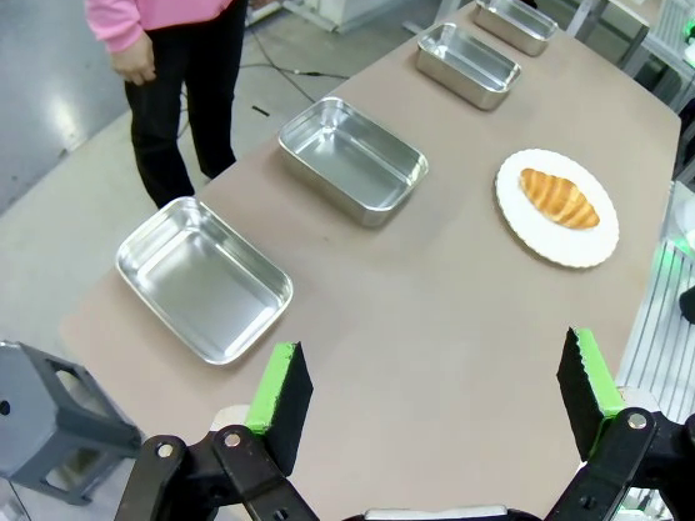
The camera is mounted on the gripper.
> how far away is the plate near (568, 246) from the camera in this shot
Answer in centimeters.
Roughly 65.7 centimeters.
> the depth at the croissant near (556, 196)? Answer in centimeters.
Looks like 68.2 centimeters.
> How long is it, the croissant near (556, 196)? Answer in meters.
Around 0.135 meters long.
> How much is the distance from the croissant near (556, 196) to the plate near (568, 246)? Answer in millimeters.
I'd say 82 millimeters.
